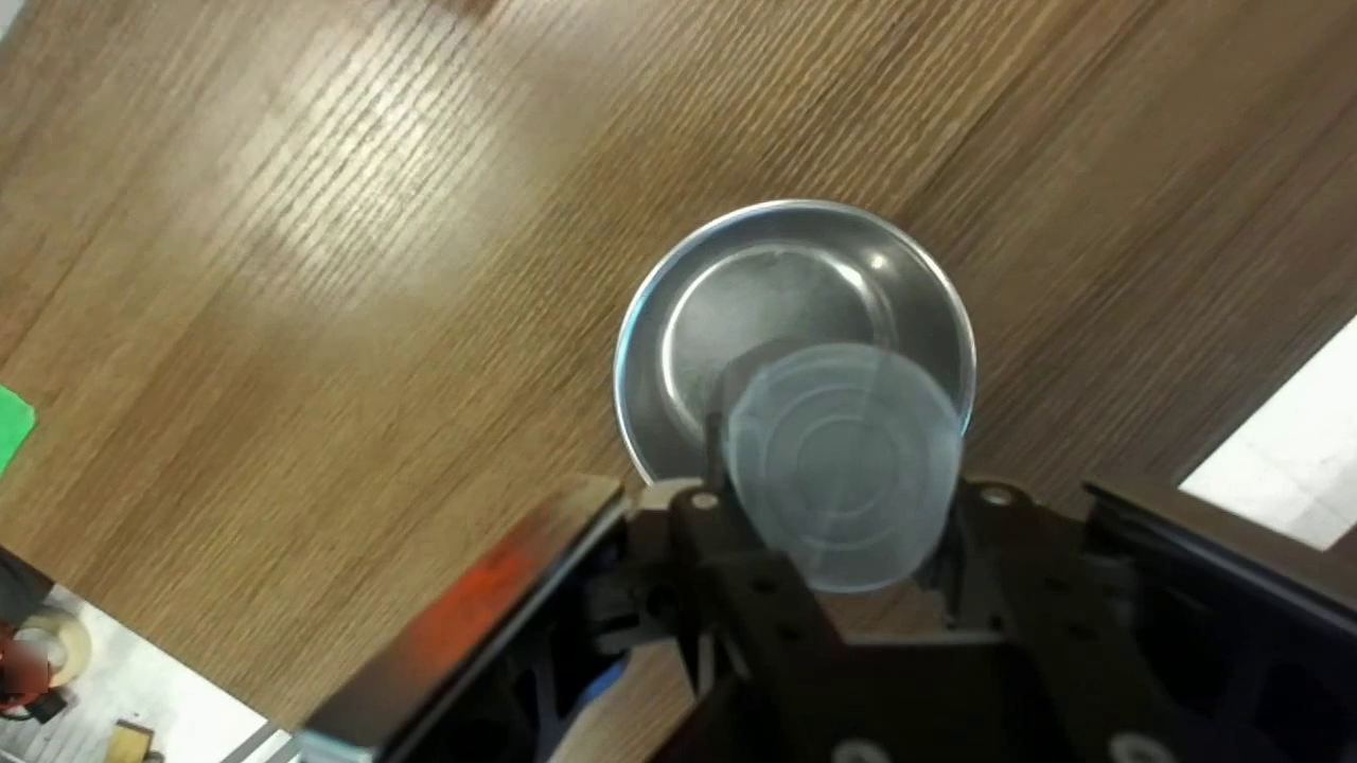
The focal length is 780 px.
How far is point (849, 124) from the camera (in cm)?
28.1
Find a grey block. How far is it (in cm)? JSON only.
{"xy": [847, 449], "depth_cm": 13.4}
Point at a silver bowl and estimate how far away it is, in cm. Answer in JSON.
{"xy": [758, 302], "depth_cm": 29.3}
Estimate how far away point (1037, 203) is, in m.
0.289
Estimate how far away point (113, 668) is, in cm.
110.1
